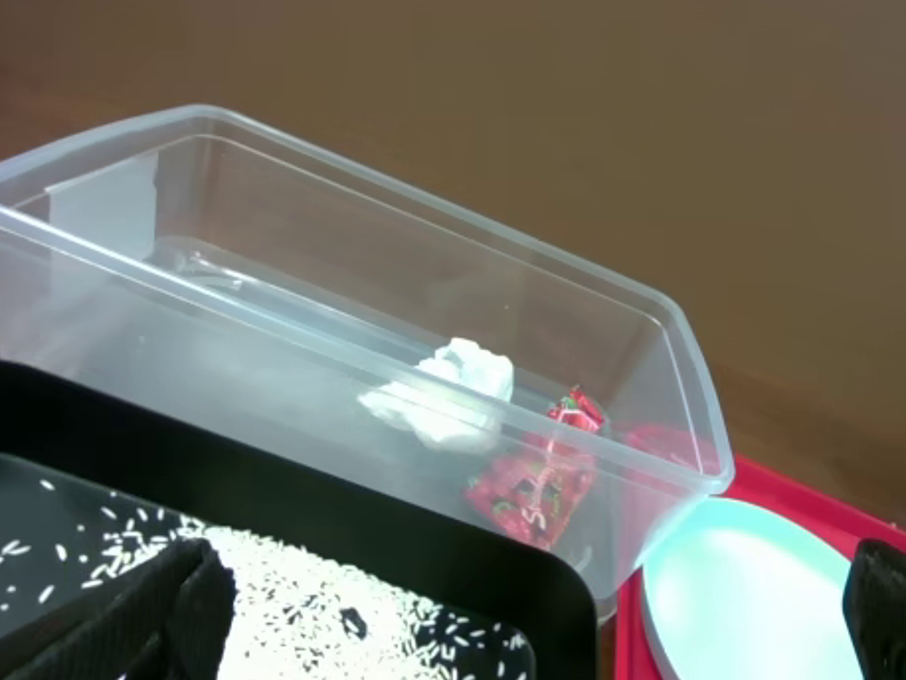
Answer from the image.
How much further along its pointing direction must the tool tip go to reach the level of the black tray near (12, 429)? 0.142 m
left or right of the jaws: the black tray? left
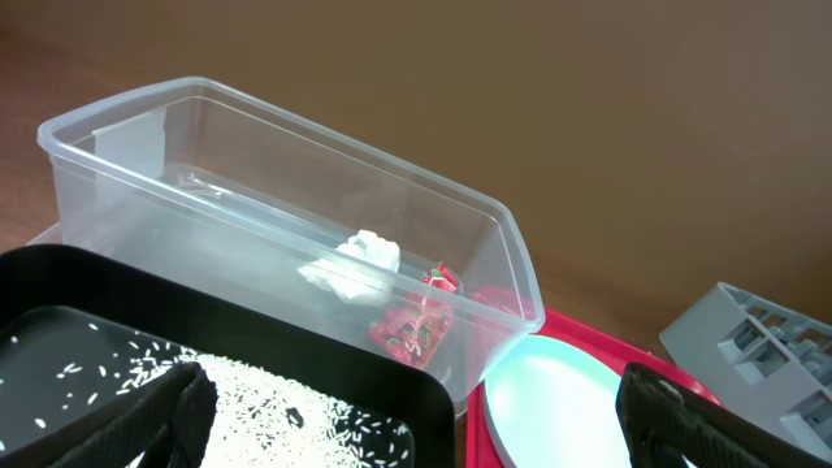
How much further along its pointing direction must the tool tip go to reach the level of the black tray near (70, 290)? 0.142 m
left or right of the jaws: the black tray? left
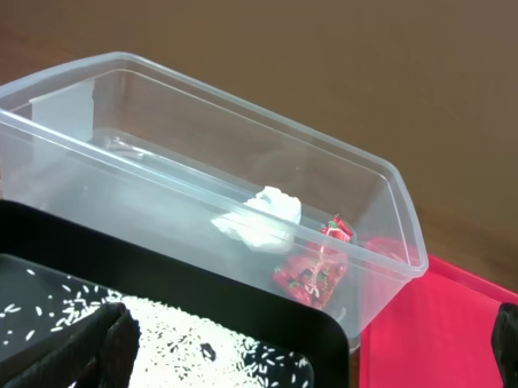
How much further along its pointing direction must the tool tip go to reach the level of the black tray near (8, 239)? 0.142 m
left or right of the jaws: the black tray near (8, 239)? left
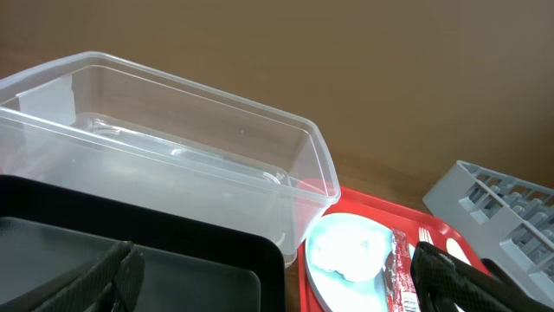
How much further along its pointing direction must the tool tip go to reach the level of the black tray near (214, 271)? 0.125 m
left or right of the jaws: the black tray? left
